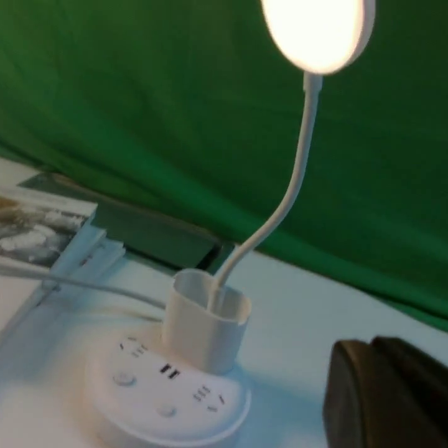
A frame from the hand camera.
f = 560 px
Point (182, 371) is 4 centimeters above the table.
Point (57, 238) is 5 centimeters above the table.
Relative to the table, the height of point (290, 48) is 29 centimeters.
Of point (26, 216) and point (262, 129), point (262, 129) is higher.
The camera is 36 centimeters above the table.
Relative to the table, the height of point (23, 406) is 0 centimeters.
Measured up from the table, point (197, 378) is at 4 centimeters.
